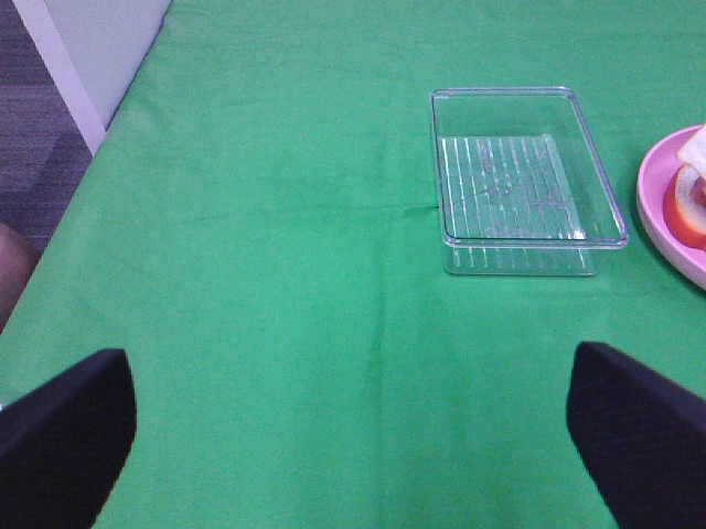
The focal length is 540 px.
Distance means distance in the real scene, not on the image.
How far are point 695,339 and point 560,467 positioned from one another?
14.7cm

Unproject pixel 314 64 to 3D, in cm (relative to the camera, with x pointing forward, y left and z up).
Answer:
(63.3, 4.2, 20.4)

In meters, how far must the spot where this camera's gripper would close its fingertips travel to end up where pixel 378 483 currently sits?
0.251

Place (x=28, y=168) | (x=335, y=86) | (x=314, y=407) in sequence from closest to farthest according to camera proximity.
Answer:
(x=314, y=407) → (x=335, y=86) → (x=28, y=168)

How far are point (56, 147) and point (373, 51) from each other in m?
1.171

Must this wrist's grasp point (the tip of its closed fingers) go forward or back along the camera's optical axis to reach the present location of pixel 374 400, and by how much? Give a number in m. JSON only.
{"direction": "forward", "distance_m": 0.254}

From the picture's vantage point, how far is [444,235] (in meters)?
0.407

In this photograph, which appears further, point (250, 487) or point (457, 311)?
point (457, 311)

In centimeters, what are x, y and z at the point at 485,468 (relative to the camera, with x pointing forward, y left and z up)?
(34.5, -8.5, -14.4)

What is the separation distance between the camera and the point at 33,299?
0.434 m

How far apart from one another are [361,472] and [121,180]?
34.7 cm

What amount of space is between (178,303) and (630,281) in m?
0.355

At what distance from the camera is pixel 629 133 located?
0.543 metres

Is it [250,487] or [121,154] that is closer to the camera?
[250,487]

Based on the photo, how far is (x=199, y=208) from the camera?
492mm

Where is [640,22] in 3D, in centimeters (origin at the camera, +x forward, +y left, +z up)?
(67.6, -35.6, 26.8)

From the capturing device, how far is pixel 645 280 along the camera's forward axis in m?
0.432

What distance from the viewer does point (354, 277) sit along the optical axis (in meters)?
0.440

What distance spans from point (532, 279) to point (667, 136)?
23.6cm

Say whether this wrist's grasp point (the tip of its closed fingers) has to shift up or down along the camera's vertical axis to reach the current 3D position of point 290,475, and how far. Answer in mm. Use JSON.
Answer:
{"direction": "down", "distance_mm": 117}

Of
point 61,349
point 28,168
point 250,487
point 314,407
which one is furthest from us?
point 28,168

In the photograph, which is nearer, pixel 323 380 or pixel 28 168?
pixel 323 380

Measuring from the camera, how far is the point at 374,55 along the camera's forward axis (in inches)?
25.30

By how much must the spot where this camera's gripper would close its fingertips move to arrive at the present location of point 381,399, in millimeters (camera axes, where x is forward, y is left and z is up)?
(254, -21, -78)

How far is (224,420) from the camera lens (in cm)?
36.8

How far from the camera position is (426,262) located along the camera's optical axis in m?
0.447

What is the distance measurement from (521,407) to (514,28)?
0.491 m
